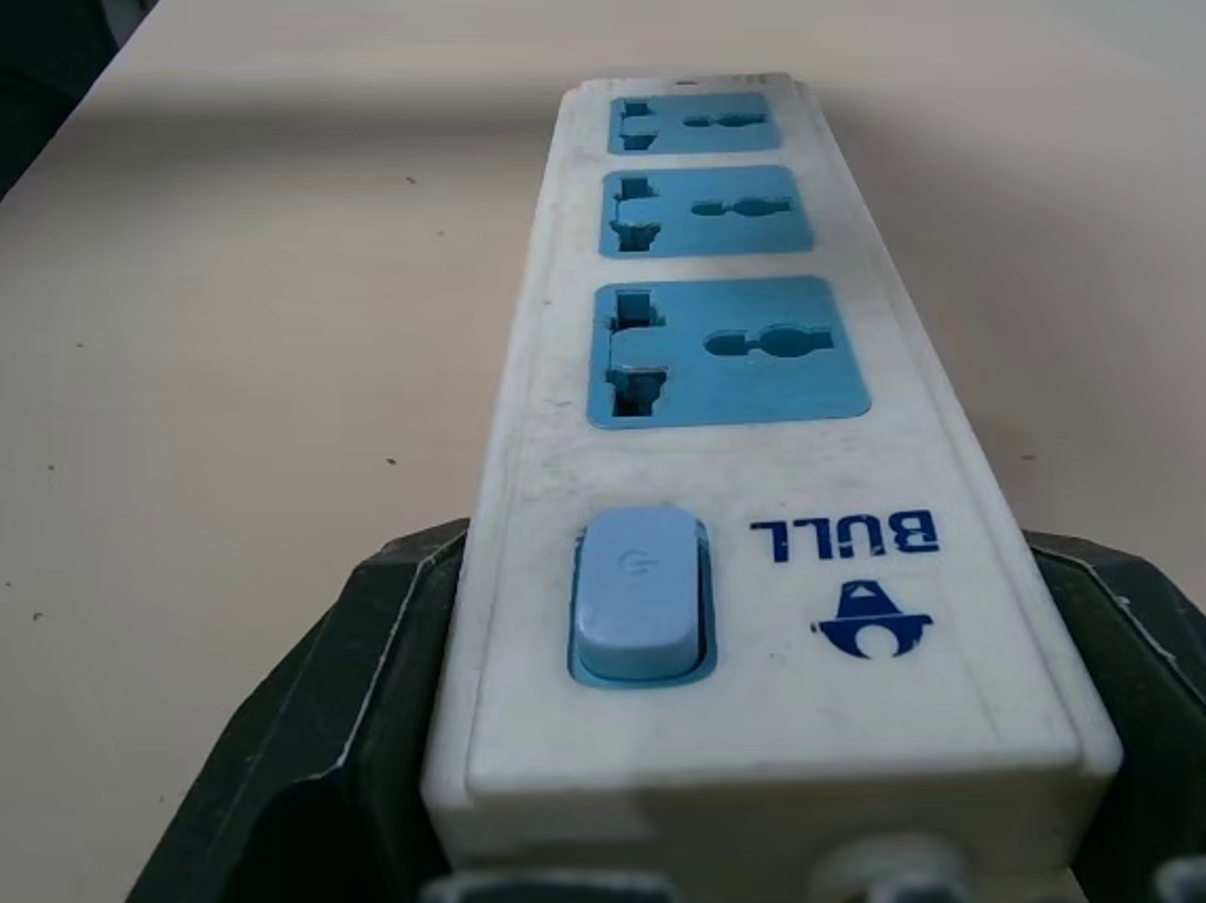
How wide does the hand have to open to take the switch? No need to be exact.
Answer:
about 1 centimeter
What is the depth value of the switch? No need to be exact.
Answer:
about 7 centimeters
